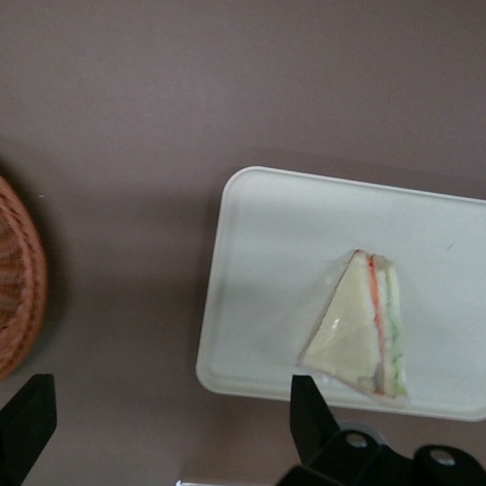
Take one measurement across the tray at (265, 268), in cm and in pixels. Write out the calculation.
Actual size ≈ 26.9 cm
Opposite edges: (355, 408), (388, 186)
Size in the image = √((388 − 355)² + (408 − 186)²) = 224 px
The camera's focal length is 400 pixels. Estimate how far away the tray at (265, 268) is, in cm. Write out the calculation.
Distance = focal length × actual size / size in the image = 400 × 26.9 / 224 = 48.0 cm
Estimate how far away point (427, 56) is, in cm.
38.9
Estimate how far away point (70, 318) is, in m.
0.46
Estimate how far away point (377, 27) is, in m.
0.38
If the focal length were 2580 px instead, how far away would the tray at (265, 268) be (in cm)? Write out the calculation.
Distance = focal length × actual size / size in the image = 2580 × 26.9 / 224 = 309.8 cm
